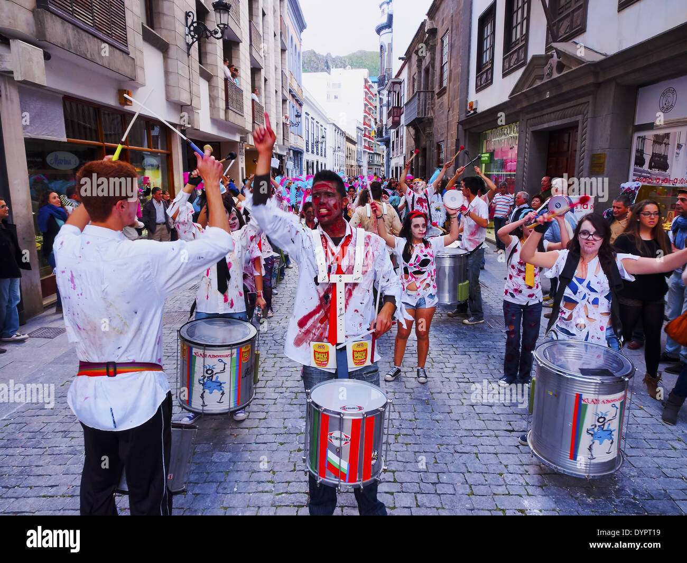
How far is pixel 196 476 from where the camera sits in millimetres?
3426

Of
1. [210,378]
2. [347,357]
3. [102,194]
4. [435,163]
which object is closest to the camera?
[102,194]

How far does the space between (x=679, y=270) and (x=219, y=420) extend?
5686 millimetres

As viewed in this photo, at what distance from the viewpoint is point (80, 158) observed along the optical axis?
9.23 m

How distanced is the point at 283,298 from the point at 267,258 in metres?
1.44

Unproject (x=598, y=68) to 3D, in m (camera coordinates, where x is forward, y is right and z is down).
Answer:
(8.77, 4.81, -4.01)

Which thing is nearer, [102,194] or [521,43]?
[102,194]

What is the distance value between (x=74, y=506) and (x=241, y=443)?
123cm

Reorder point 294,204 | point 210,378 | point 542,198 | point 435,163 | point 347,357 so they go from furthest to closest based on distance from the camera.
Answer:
point 435,163, point 294,204, point 542,198, point 210,378, point 347,357

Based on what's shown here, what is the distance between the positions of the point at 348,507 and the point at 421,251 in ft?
9.26

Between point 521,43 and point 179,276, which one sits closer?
point 179,276

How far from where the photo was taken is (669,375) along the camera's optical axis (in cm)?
523

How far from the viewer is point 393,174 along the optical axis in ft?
145

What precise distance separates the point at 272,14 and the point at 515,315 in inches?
1150

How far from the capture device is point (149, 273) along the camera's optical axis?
2025mm

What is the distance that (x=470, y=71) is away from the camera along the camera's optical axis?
58.7 feet

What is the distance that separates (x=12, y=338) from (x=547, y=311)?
26.2 feet

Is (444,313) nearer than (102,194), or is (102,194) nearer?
(102,194)

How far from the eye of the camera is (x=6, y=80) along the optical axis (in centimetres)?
668

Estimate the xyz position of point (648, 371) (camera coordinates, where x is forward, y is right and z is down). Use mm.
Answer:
(4805, 3151, 935)

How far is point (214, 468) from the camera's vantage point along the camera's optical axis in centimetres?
353

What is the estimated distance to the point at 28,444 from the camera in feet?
12.5

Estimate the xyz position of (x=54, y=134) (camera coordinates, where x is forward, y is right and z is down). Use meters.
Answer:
(8.02, -4.99, -2.54)
